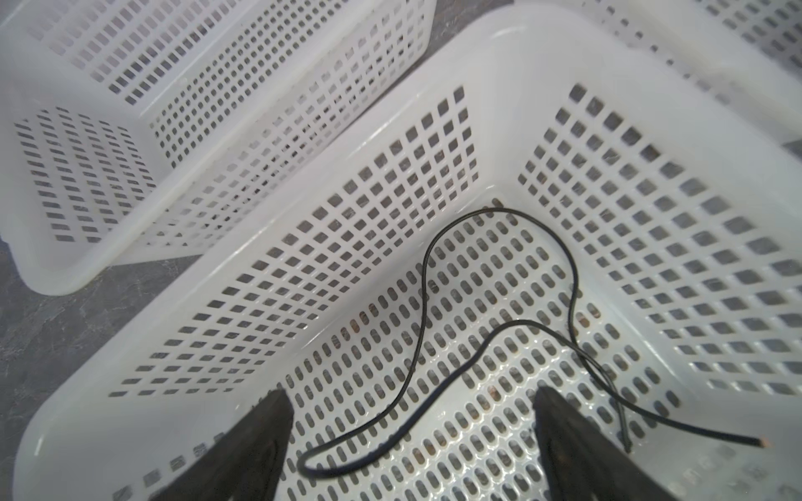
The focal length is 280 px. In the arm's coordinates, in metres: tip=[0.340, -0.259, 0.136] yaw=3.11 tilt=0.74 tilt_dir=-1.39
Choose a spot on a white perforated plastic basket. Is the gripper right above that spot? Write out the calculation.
White perforated plastic basket: at (731, 44)
Where the gripper would land: (432, 363)
Offset right in the image ≈ 0.131 m
Offset up in the image ≈ 0.125 m
Image right, in the arm's axes = (cos(yaw), sin(yaw)) = (cos(3.11), sin(3.11)) = (-1.000, 0.032)
Image up, in the arm's axes = (-sin(yaw), cos(yaw)) = (-0.032, -1.000)
Move = offset right * image right + offset up * image up = 0.131 * (-1.000, 0.032) + 0.125 * (-0.032, -1.000) = (-0.135, -0.121) m
Target = tip + move = (0.340, -0.259) + (-0.135, -0.121) = (0.205, -0.380) m
Distance to move = sqrt((-0.135)^2 + (-0.121)^2) = 0.181 m
Lined up (within 0.02 m)? 0.181 >= 0.02, so no
